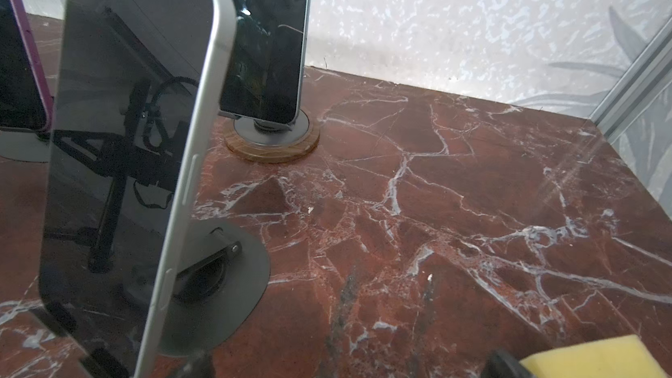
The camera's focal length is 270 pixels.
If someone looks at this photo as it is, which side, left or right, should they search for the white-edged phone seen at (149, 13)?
Left.
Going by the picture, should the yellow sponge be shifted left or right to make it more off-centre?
Right.
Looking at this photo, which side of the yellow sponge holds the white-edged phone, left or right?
Left.
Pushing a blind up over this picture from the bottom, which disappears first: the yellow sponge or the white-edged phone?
The yellow sponge.
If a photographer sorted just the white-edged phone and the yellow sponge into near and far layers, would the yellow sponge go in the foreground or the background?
The background.
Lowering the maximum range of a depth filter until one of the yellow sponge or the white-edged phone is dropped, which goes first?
The yellow sponge.
